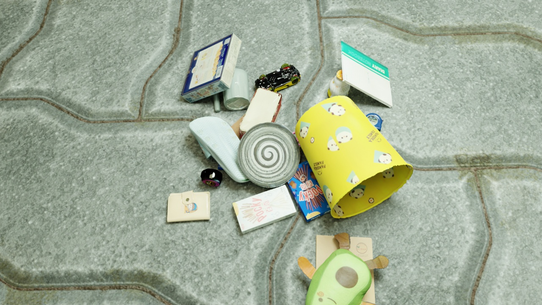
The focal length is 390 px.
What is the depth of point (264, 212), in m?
1.042
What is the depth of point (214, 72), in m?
1.171
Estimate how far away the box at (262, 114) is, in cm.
113.8
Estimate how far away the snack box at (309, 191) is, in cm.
107.5
